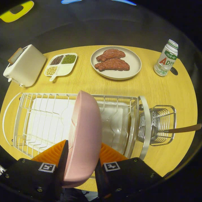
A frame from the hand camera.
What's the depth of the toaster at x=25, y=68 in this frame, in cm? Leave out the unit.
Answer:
28.7
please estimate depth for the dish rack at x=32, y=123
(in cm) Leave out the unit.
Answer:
27.2
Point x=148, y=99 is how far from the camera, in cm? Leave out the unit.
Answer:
26.7
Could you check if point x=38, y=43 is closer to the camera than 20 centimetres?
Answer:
No
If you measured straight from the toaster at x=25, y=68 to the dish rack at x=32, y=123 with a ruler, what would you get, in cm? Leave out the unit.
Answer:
28.8
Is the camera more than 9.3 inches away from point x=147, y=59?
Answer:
Yes
